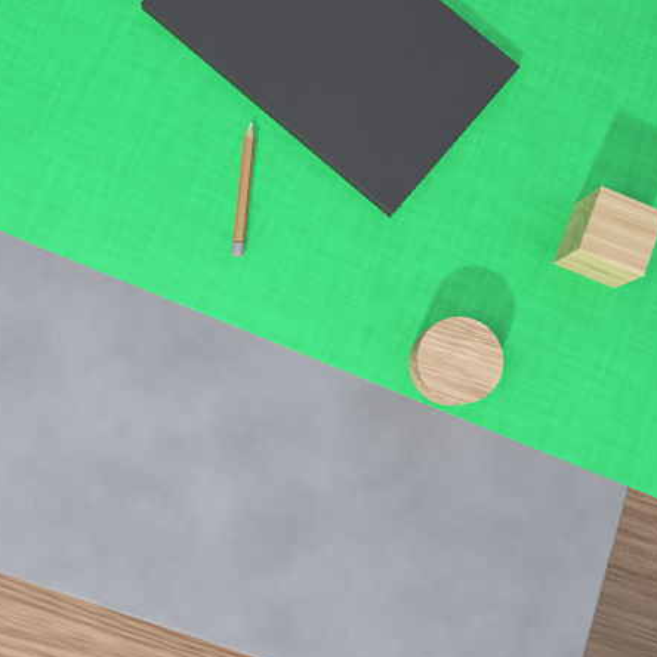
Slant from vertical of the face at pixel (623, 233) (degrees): 90
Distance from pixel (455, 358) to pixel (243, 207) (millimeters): 165
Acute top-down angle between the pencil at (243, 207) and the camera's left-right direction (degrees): 85
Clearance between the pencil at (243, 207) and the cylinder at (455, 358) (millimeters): 124
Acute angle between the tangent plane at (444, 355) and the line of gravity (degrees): 90
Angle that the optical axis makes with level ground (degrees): 80
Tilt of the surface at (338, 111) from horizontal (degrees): 0
